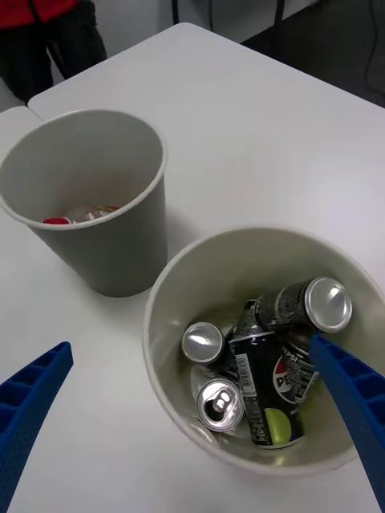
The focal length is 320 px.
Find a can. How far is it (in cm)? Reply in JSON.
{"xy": [270, 409], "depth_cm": 29.8}
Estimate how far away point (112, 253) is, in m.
0.392
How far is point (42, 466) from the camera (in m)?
0.400
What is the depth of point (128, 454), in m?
0.407
